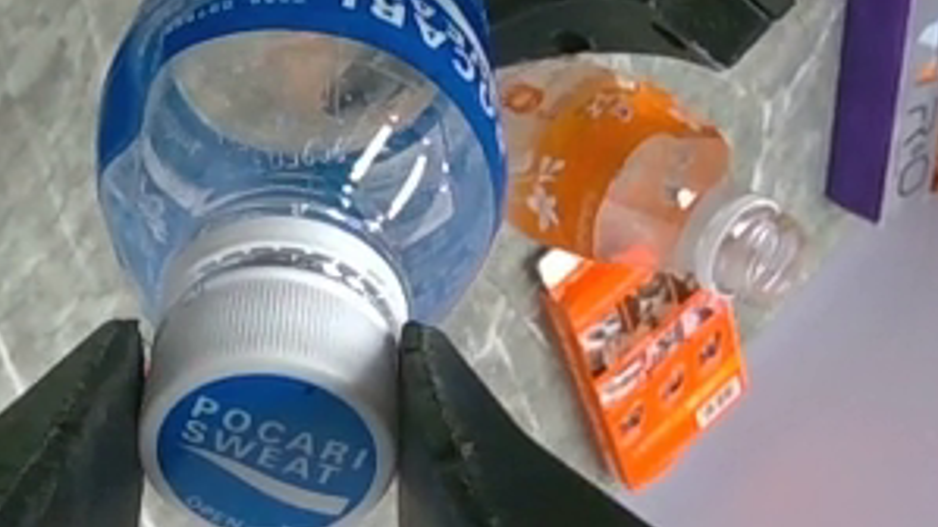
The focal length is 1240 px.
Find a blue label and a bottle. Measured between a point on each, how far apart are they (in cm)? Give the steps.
Blue label: pixel (265, 456), depth: about 13.7 cm
Bottle: pixel (299, 105), depth: about 16.4 cm
Difference in the image plane: about 4.1 cm
Depth difference = 16.4 - 13.7 = 2.7 cm
Distance = sqrt(difference in the image plane^2 + depth difference^2) = sqrt(4.1^2 + 2.7^2) = 4.9 cm
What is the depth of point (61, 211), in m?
0.47
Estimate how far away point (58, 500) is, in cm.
9.7
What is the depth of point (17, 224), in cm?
46.1
